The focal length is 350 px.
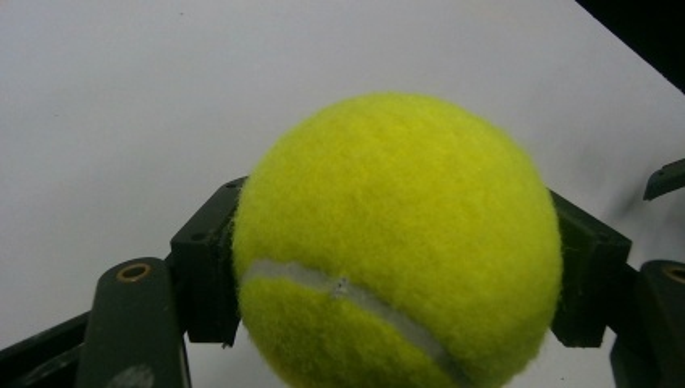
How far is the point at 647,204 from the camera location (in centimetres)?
28.9

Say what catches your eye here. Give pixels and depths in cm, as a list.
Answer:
- ball [396,243]: 4.9 cm

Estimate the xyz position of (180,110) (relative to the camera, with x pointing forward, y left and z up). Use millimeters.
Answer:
(206, 96, 49)

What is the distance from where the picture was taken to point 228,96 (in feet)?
0.718

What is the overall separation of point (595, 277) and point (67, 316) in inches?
7.78

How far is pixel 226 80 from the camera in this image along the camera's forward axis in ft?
0.731

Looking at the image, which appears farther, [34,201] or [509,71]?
[509,71]

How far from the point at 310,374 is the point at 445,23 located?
1.046ft

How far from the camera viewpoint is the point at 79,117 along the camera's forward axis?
18.9cm

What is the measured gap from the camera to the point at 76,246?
166 mm

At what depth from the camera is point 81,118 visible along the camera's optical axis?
0.189m

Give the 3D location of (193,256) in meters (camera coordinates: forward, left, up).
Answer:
(0.069, 0.030, -0.012)

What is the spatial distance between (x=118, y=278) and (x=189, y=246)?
0.014 meters

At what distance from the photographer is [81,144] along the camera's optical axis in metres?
0.184

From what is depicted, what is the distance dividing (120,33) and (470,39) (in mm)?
268

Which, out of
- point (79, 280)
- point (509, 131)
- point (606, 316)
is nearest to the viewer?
point (606, 316)

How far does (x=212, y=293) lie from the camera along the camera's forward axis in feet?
0.234

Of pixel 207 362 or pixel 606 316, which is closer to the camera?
pixel 606 316
